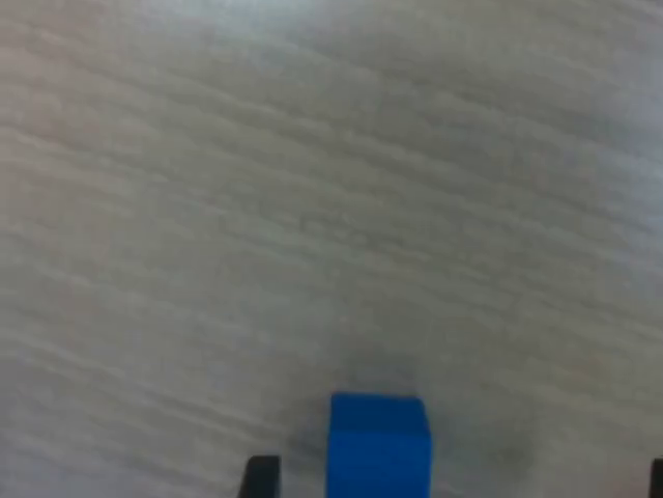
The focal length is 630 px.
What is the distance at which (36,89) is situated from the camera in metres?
0.167

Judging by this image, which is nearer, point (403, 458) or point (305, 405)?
point (403, 458)

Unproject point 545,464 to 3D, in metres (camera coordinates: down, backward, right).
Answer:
(0.060, -0.180, 0.060)

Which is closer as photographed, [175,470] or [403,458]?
[403,458]

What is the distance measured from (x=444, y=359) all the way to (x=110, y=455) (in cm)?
9.9

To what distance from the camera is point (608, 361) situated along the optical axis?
175mm

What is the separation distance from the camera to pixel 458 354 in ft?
0.576

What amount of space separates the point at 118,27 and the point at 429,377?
124 millimetres

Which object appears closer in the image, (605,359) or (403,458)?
(403,458)

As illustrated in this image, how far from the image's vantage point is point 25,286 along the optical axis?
0.175 m

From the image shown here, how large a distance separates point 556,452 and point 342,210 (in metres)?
0.091

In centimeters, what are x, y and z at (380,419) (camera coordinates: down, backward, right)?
(4.3, -16.2, 1.3)

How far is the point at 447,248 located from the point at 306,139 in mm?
48

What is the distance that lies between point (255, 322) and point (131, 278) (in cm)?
3.6

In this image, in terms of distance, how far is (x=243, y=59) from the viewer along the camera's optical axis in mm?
164

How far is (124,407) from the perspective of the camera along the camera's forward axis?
180mm

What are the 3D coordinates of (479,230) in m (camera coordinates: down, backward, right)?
(-0.005, -0.170, 0.040)

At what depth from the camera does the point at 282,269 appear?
173 mm

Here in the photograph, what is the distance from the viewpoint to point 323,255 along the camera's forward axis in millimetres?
172

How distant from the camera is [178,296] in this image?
17.5 cm

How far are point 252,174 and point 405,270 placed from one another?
4.9cm
